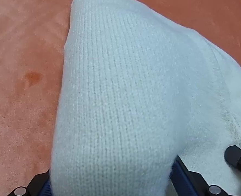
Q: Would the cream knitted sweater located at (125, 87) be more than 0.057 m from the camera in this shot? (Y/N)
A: Y.
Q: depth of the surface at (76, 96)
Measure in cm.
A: Around 10.0 cm.
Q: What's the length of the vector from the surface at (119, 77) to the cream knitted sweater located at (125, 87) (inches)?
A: Around 0.3 in.
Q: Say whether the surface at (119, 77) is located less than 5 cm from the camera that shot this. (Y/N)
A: N.
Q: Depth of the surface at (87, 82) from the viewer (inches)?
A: Around 4.0 in.
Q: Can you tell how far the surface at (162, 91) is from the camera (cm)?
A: Around 11.0 cm.
